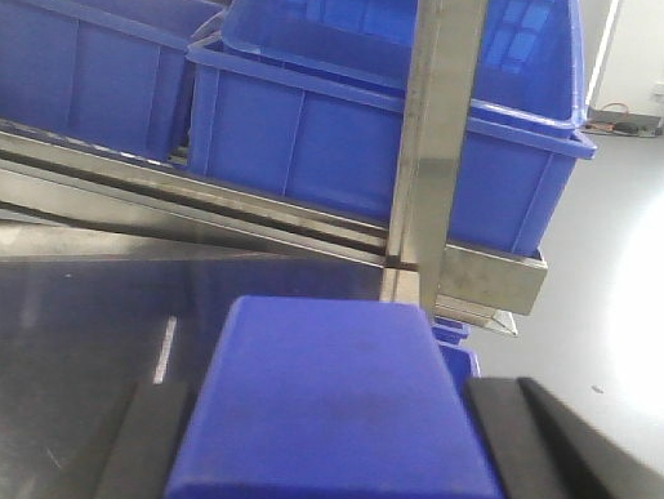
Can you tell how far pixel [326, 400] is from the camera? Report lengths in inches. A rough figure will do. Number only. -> 4
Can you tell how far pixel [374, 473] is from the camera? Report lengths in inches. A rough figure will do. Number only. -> 3
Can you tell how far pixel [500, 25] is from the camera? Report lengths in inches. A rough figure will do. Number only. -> 39
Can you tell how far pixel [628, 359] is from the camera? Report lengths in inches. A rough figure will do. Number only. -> 87
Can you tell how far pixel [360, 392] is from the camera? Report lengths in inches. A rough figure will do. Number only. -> 4
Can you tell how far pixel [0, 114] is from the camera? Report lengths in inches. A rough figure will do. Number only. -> 32
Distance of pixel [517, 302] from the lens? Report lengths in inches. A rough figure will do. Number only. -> 31
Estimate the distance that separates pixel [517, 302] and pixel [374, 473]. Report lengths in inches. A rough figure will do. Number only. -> 29
